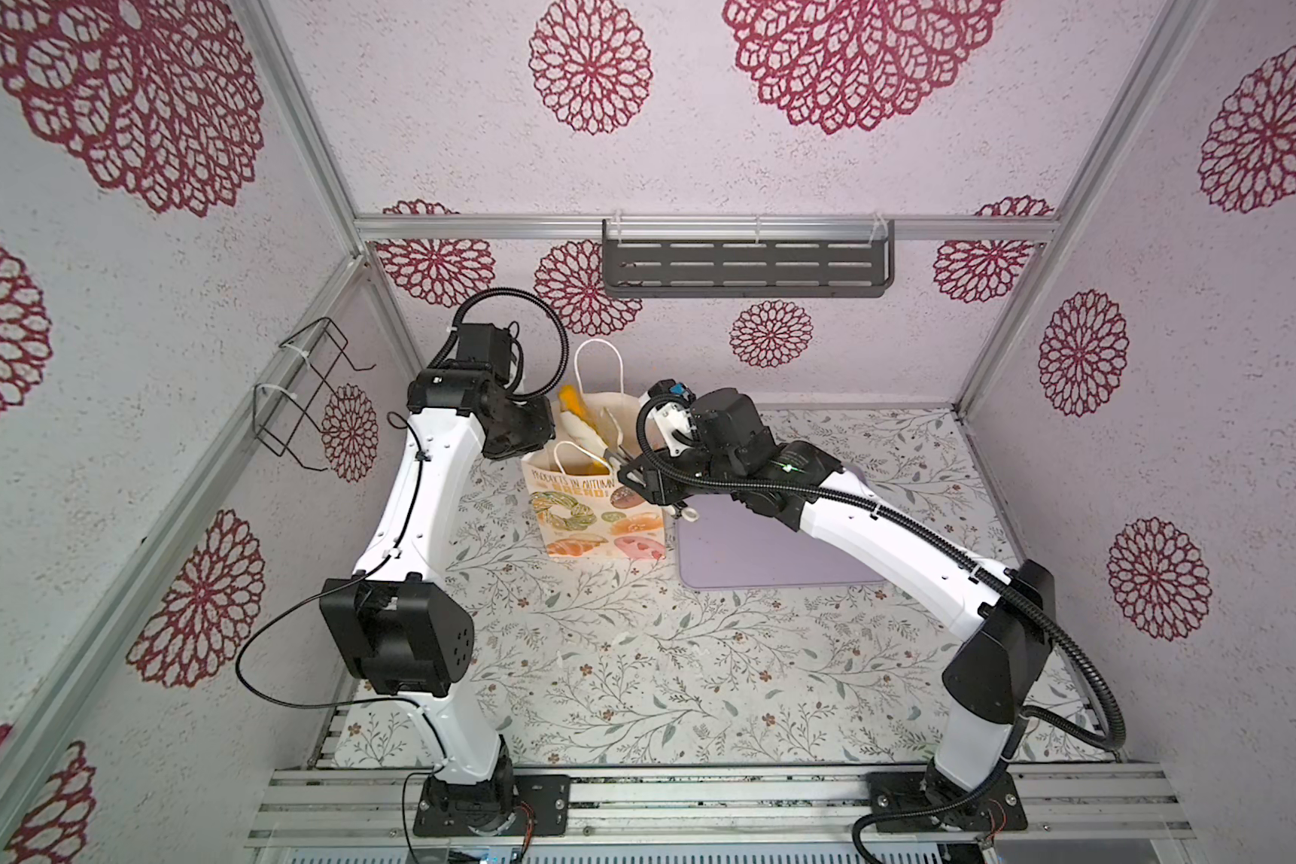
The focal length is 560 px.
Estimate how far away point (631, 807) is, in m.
0.77
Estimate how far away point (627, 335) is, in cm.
114.2
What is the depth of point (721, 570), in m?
0.98
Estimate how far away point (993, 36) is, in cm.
76.1
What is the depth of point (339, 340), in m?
0.87
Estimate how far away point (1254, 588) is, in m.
0.66
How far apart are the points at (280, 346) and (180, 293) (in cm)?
15.7
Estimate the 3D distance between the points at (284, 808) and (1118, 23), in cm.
155.1
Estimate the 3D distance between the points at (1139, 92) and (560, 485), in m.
0.98
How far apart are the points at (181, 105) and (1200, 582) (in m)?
1.37
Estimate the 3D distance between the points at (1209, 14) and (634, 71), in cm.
73.9
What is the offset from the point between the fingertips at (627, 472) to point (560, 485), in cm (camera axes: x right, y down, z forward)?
-10.1, 2.0, 5.2
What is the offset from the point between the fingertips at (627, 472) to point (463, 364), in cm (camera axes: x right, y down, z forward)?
-17.5, -12.5, -12.2
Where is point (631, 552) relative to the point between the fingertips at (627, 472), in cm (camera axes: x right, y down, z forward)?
-1.3, 14.6, 23.6
